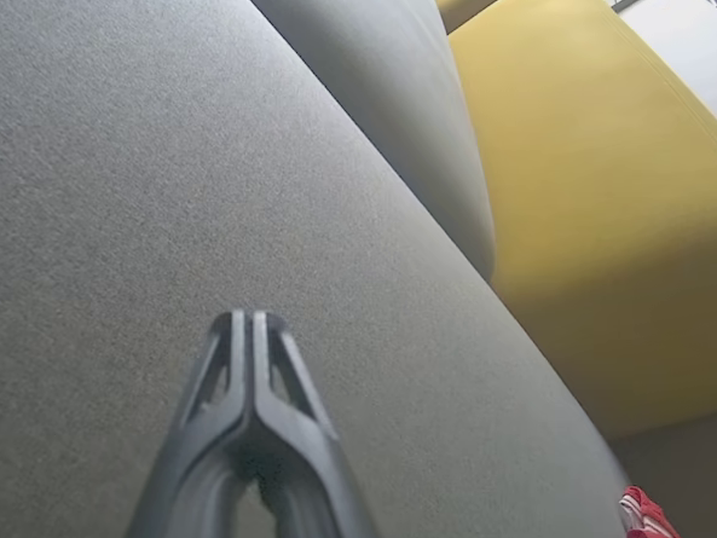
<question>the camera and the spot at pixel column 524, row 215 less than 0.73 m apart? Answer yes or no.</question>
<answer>No.</answer>
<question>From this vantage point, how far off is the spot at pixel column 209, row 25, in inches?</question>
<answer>The camera is 13.4 in from the spot at pixel column 209, row 25.</answer>
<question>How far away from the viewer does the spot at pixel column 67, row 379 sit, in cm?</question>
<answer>Roughly 16.6 cm from the viewpoint.</answer>
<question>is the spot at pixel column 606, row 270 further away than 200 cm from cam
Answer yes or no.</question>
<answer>No.</answer>
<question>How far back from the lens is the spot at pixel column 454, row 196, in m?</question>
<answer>The camera is 0.799 m from the spot at pixel column 454, row 196.</answer>
